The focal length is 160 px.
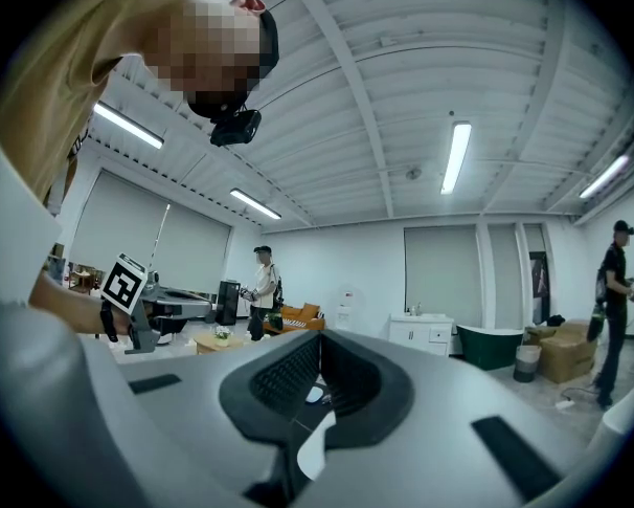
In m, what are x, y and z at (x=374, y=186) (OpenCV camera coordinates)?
(0.923, -1.088, 2.359)

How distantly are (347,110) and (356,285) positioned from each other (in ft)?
9.254

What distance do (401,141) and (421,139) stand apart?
0.769 ft

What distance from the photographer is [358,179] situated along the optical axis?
224.7 cm

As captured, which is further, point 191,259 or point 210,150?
point 191,259

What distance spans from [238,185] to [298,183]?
1.204 meters

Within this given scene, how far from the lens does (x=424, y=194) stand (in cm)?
227.6

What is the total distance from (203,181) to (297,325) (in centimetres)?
332.6

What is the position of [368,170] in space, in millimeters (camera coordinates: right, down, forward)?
(721, -1170, 1989)

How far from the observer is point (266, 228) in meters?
4.615

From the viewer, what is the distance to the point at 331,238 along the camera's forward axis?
143.05 inches

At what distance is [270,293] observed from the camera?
1994 millimetres

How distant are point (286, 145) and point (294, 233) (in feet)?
8.544

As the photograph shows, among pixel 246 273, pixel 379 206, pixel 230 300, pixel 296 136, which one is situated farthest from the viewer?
pixel 246 273

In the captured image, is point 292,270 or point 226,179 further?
point 292,270

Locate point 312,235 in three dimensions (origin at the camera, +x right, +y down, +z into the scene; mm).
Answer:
(-118, -470, 3905)

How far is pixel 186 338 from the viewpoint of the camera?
195.3 centimetres

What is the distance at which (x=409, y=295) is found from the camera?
102.80 inches

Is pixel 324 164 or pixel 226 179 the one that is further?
pixel 226 179

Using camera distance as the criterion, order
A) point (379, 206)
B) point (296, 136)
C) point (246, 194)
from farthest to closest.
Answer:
point (379, 206) > point (246, 194) > point (296, 136)

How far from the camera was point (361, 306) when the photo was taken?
2.946m

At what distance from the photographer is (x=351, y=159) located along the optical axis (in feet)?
6.156

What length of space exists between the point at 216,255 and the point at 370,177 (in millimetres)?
3921
